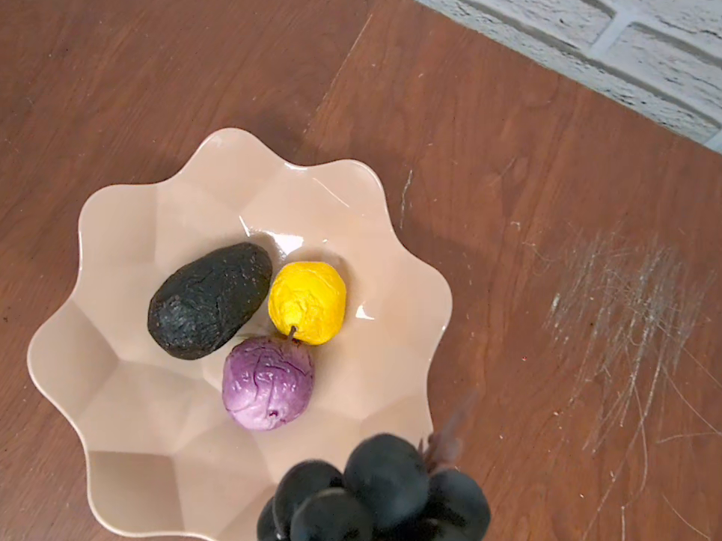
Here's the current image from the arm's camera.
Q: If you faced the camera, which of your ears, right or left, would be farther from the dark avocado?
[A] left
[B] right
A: A
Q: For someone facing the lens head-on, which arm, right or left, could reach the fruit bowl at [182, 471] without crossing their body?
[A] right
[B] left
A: A
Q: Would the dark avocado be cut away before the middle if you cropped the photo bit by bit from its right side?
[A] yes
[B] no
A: B
